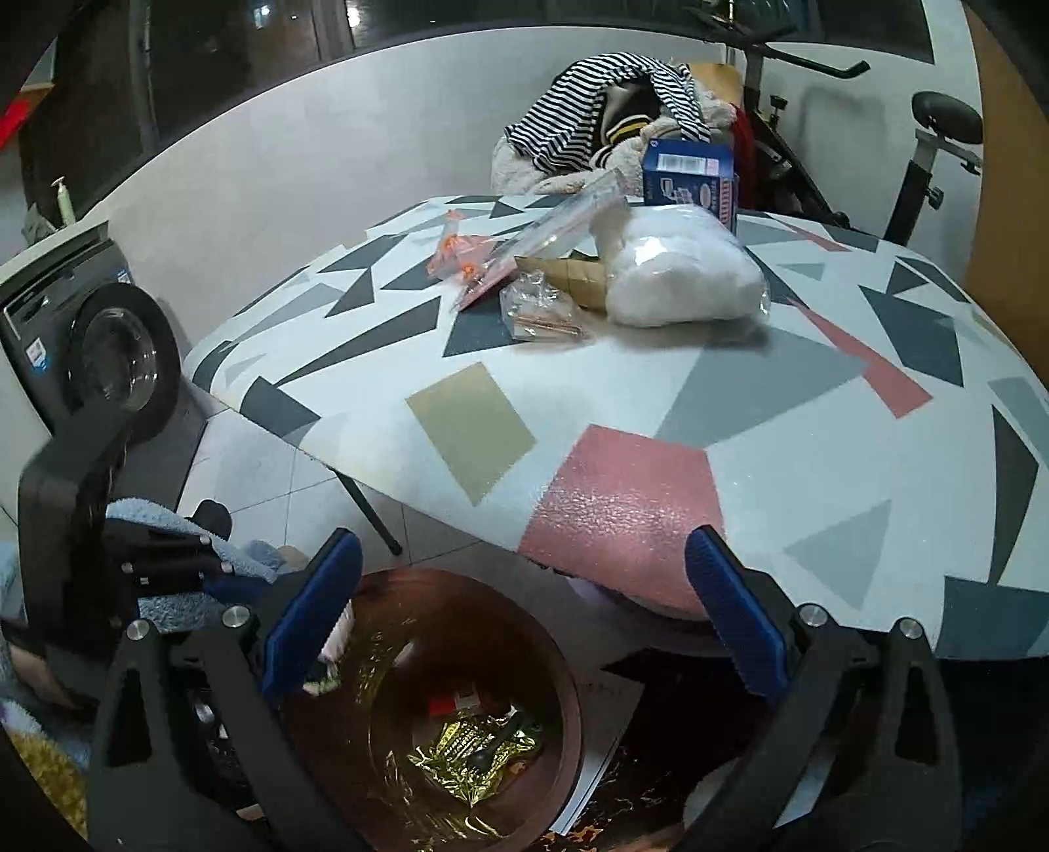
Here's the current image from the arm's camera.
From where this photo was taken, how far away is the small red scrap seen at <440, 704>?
Approximately 40.2 cm.
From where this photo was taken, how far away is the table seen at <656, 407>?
Approximately 18.7 cm.
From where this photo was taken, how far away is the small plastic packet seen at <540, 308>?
Approximately 23.0 cm.
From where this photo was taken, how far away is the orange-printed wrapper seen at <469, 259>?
Approximately 32.1 cm.
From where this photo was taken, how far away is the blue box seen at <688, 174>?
Approximately 26.4 cm.
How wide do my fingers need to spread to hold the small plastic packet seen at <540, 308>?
Approximately 4.5 cm.
